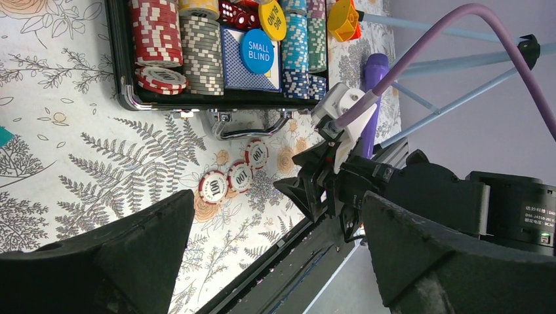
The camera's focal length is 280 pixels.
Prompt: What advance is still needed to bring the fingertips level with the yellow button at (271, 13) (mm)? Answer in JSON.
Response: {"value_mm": 263}

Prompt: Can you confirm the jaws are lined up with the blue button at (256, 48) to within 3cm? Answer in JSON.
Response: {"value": false}

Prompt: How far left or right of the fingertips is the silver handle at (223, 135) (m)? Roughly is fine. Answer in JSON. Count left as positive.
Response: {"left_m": 0.06}

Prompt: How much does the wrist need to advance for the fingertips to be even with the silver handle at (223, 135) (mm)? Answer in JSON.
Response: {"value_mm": 152}

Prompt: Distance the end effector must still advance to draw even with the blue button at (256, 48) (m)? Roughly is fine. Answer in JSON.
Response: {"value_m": 0.22}

